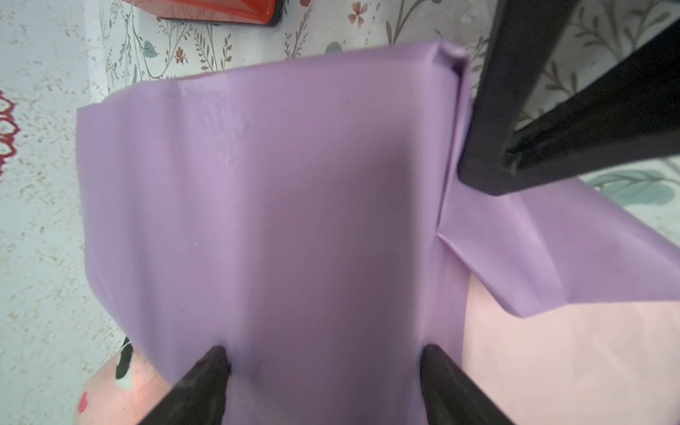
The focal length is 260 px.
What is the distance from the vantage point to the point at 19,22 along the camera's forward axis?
292 mm

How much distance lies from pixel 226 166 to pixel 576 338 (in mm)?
136

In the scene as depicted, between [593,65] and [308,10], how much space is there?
0.431 feet

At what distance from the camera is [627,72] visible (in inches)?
2.60

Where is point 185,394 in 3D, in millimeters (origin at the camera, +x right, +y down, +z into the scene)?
(-41, 45, 69)

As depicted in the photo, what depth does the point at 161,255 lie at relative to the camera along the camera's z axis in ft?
0.36

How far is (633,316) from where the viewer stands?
3.65 inches

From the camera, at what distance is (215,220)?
0.09m

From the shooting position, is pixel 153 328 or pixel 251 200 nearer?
pixel 251 200

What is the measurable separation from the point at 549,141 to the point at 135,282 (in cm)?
17.4

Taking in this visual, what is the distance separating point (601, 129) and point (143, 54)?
1.153 ft

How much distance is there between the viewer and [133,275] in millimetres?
127

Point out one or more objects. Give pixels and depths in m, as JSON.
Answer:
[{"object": "lilac paper", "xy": [280, 179], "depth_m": 0.073}]

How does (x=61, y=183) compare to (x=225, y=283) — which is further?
(x=61, y=183)

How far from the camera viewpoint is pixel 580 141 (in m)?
0.07

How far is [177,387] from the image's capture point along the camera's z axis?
0.233 ft

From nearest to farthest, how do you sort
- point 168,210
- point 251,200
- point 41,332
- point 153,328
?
point 251,200 → point 168,210 → point 153,328 → point 41,332

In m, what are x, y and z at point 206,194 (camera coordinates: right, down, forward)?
(-0.045, -0.006, 0.088)
